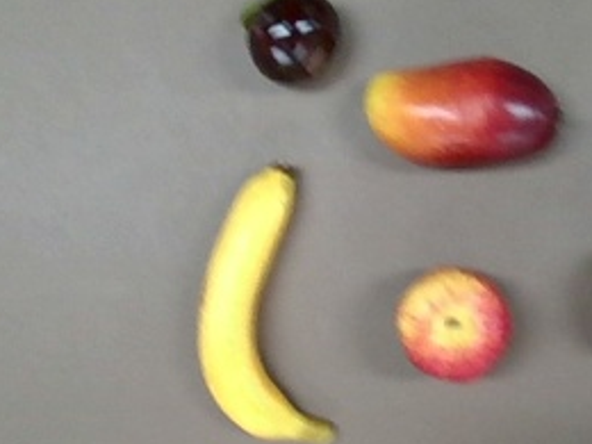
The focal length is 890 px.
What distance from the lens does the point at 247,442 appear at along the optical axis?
2.029 ft

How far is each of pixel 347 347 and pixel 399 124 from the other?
6.23 inches

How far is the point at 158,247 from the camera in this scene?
627mm

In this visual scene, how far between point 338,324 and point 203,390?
0.108 m

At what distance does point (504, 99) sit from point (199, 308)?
0.822 feet

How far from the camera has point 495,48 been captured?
59.5cm

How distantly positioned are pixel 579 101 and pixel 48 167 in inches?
14.46

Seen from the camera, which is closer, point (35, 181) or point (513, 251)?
point (513, 251)

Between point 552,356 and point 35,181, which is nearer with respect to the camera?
point 552,356

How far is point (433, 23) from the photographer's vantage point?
60.0 centimetres

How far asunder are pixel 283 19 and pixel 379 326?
21.1 cm

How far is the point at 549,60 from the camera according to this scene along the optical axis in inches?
23.22

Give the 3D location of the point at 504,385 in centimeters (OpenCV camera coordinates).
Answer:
(14.3, 11.3, 59.3)

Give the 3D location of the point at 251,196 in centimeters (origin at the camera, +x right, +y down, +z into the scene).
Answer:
(-2.9, -1.5, 59.3)

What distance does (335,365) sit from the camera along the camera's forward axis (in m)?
0.610

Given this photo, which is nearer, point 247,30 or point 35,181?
point 247,30

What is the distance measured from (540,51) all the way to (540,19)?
20mm

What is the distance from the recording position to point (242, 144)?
61.9 centimetres

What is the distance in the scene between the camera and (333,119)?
61.1 cm

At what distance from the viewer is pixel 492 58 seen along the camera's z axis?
559 millimetres

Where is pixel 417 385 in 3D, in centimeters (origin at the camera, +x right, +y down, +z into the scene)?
(8.5, 11.4, 60.2)
